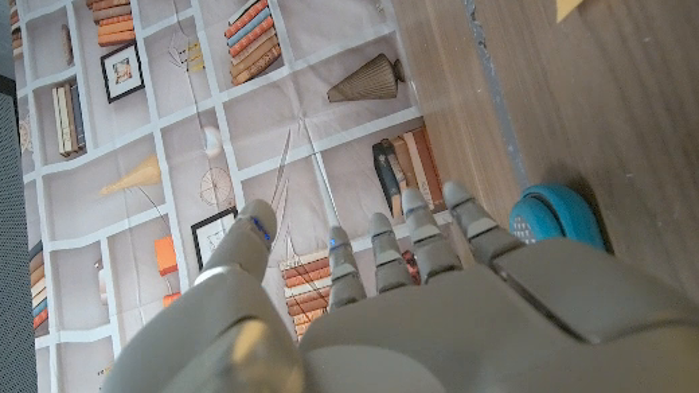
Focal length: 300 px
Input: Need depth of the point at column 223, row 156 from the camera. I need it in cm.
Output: Looks like 55.1 cm.
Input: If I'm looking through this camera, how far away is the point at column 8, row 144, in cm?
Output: Looks like 115.8 cm.
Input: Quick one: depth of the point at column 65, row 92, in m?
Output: The depth is 0.637 m.
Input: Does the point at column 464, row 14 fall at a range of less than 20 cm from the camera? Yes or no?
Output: No.
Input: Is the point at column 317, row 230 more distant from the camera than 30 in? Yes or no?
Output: No.
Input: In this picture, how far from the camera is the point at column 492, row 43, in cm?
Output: Maybe 24.3 cm.
